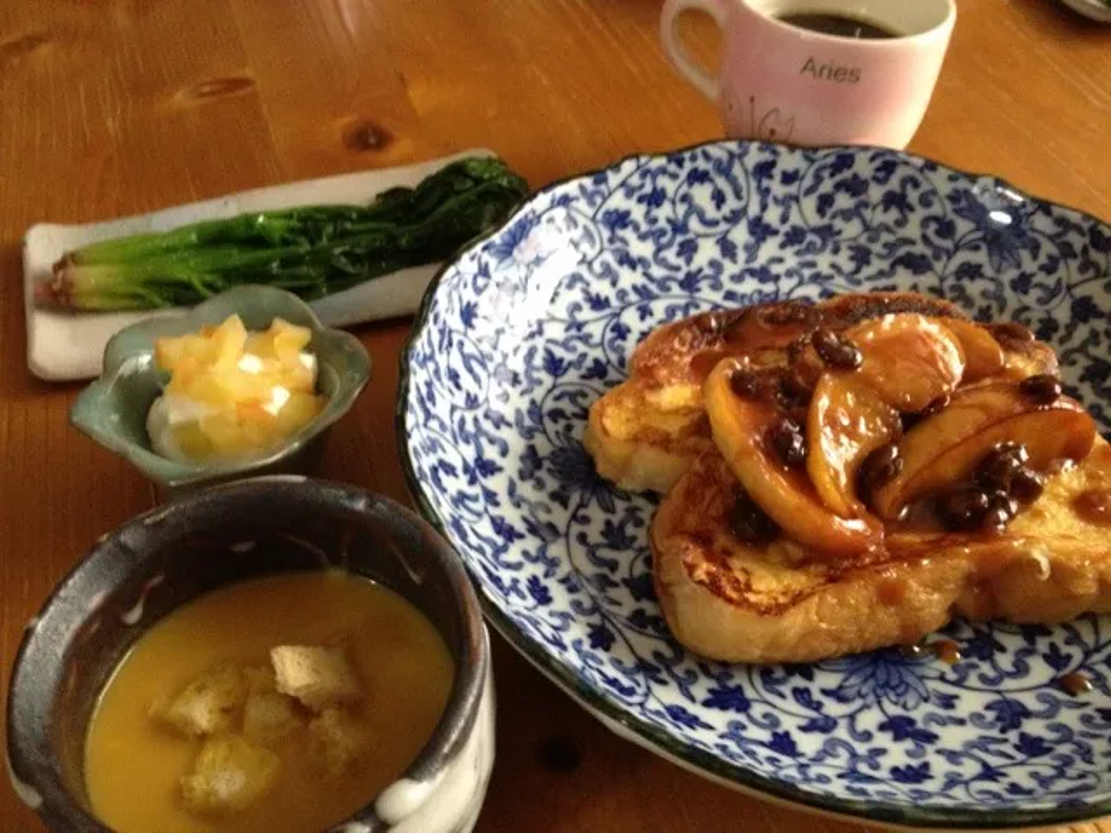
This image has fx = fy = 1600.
Longest dimension, the cooked green vegetable near (290, 245) vs the caramelized apple slice near (976, 438): which is greater?
Answer: The cooked green vegetable.
Is it the small ceramic bowl near (143, 386) or the white rectangular dish near (96, 328) that's larger?
Answer: The white rectangular dish.
Measured side to side, is the caramelized apple slice near (976, 438) larger than 0.34 inches?
Answer: Yes.
